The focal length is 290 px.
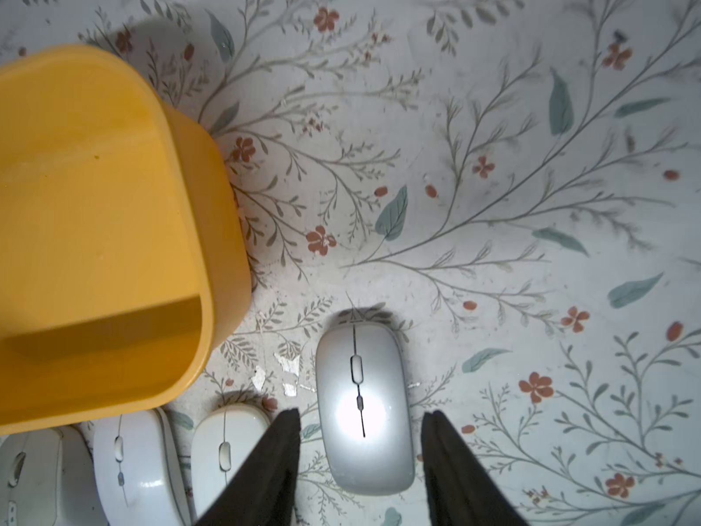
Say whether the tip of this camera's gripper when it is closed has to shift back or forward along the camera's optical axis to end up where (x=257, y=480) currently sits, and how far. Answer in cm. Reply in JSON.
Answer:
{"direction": "back", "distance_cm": 2.8}

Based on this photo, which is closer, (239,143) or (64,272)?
(239,143)

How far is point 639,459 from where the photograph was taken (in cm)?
18.0

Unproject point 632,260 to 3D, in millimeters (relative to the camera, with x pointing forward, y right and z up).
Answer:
(168, 169, 2)

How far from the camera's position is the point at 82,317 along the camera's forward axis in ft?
0.767

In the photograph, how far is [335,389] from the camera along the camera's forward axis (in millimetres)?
186

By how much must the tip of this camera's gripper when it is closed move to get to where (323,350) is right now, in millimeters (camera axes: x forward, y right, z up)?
(96, -22, -4)

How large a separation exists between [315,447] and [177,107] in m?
0.243

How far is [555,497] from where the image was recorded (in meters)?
0.192

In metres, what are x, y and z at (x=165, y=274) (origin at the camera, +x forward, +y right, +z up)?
(0.217, -0.132, -0.007)

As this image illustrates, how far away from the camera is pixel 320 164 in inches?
7.60

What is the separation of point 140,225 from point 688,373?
1.200 ft

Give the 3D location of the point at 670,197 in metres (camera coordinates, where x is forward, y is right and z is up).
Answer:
(0.161, 0.185, 0.035)

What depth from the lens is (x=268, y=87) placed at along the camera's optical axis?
19.3cm

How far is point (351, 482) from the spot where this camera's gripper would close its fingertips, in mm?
134

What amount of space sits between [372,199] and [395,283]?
0.176ft

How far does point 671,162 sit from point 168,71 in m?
0.316

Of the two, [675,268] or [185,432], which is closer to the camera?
[675,268]

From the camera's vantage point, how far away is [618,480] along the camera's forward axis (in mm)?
184

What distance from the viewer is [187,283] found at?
21.5 cm

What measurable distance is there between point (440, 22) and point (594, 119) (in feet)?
0.341

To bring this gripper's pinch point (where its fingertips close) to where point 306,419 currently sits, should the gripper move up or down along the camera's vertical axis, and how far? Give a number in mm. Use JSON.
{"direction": "down", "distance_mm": 57}

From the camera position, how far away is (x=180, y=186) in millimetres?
138

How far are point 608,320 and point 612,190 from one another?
7.3cm
